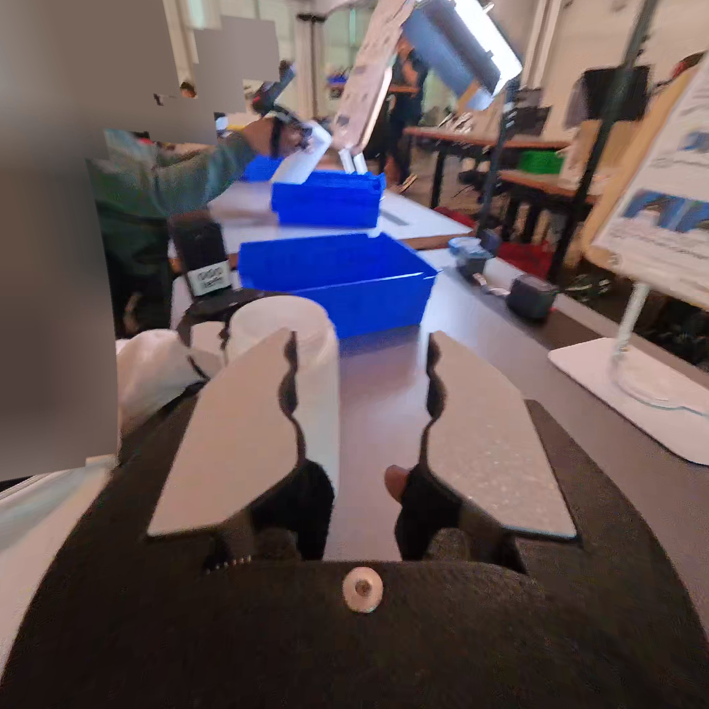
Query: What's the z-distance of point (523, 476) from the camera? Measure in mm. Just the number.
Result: 71
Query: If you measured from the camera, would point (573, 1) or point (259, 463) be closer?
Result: point (259, 463)
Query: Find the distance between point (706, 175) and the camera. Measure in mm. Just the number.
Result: 371
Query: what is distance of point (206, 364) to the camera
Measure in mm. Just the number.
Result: 260
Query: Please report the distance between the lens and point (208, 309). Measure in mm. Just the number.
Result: 326
